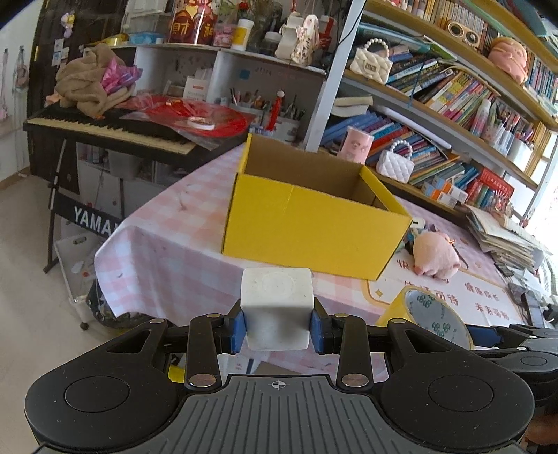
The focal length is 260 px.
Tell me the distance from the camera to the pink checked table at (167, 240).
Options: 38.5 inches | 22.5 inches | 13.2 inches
13.2 inches
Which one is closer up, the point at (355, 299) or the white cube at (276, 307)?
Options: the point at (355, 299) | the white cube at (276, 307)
the white cube at (276, 307)
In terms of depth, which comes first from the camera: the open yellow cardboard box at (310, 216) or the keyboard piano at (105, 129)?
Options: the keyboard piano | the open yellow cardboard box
the open yellow cardboard box
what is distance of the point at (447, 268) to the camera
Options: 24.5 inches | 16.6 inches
16.6 inches
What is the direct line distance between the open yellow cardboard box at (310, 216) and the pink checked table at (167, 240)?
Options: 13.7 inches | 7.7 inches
7.7 inches
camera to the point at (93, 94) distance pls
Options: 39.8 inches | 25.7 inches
25.7 inches
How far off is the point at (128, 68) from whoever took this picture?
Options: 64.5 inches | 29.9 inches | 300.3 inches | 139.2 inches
29.9 inches
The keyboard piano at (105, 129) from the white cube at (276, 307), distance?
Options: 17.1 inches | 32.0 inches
32.0 inches
